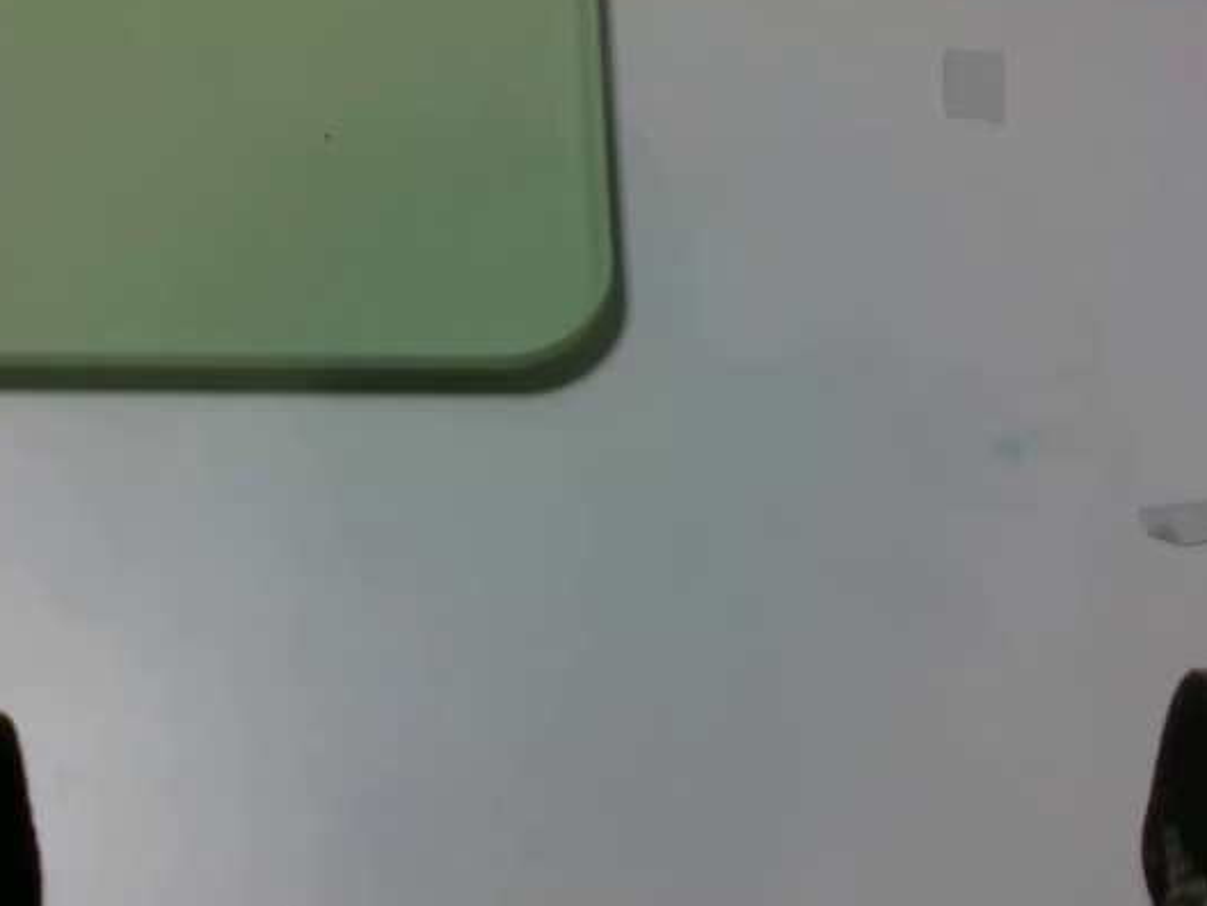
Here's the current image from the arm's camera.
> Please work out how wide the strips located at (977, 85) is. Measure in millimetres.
20 millimetres
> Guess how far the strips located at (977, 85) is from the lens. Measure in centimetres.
46.8 centimetres
